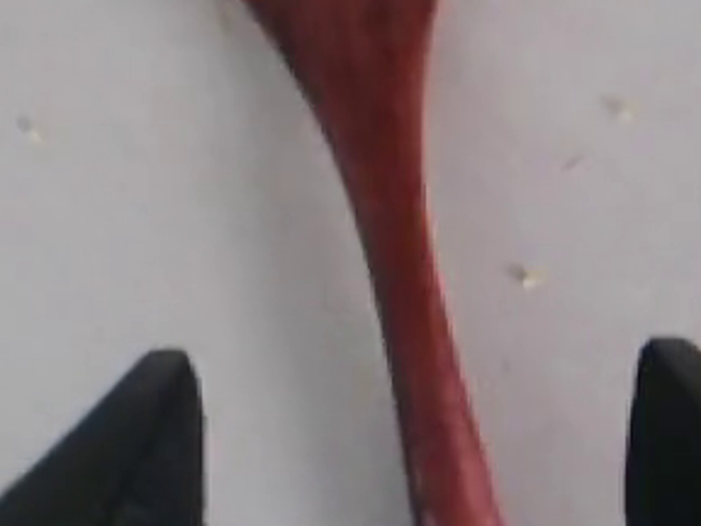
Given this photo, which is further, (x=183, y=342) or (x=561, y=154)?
(x=183, y=342)

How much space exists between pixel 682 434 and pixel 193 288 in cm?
8.5

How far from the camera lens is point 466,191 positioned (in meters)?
0.16

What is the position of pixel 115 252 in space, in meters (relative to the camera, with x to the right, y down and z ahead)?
(-0.033, -0.002, 0.171)

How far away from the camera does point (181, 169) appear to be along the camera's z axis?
0.16 m

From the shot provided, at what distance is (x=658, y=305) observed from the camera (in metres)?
0.16

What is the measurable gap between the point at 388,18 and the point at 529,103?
0.071ft

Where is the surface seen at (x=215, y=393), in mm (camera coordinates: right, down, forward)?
(-19, 18, 176)

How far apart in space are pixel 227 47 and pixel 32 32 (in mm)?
27

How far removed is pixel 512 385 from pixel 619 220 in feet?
0.09

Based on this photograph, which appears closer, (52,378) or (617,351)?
(617,351)

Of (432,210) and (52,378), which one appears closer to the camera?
(432,210)

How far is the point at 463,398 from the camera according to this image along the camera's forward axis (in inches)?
6.56

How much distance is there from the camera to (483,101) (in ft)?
0.49

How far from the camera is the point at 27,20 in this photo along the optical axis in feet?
0.53

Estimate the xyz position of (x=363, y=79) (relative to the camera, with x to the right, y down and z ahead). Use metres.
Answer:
(0.002, -0.023, 0.146)

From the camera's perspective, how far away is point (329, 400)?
6.79 inches

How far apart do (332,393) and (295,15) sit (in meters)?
0.06

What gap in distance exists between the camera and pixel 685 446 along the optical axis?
0.335 feet

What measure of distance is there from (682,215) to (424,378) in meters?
0.04

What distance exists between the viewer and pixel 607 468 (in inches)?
6.58
